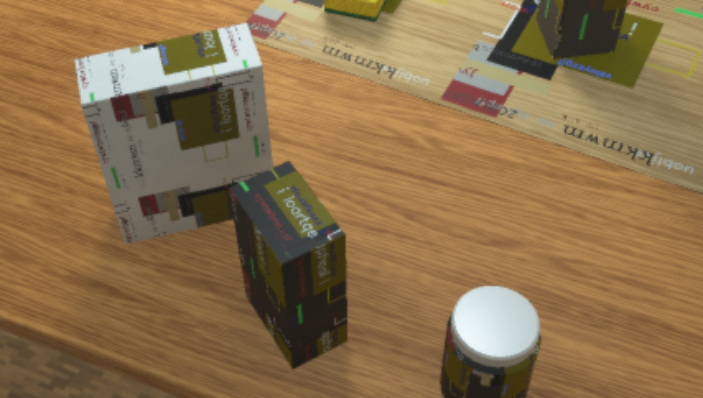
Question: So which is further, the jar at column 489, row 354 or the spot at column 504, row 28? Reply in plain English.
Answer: The spot at column 504, row 28 is farther.

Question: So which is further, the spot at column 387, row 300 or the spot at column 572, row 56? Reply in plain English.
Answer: The spot at column 572, row 56 is farther.

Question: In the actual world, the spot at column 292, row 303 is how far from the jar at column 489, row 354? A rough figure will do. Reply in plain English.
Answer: Roughly 165 millimeters.

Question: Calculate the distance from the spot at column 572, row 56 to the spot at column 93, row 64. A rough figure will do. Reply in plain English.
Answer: Approximately 574 millimeters.

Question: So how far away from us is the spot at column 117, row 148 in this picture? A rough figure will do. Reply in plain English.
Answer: Its depth is about 855 millimeters.

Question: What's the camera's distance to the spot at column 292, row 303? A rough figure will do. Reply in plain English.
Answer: Somewhere near 790 millimeters.

